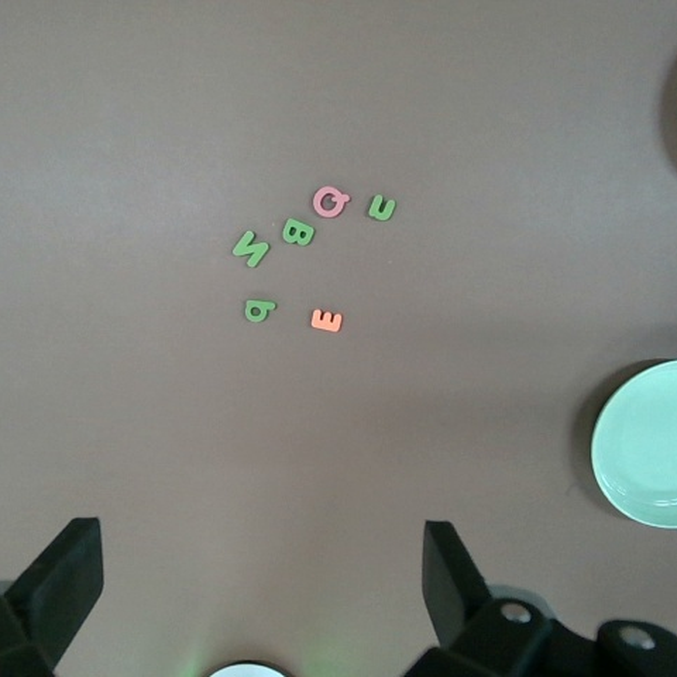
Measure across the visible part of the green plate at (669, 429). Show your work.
Real size ≈ 19.3 cm
Edges: (667, 363), (667, 526)
Apparent size = 526 - 363 = 163 px
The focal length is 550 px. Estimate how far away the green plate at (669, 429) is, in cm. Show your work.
Depth = focal length * real size / apparent size = 550 * 19.3 / 163 = 65.1 cm
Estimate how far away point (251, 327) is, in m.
0.628
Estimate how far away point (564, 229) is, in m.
0.598
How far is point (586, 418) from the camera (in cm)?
63.3
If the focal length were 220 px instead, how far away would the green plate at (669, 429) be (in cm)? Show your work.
Depth = focal length * real size / apparent size = 220 * 19.3 / 163 = 26.0 cm
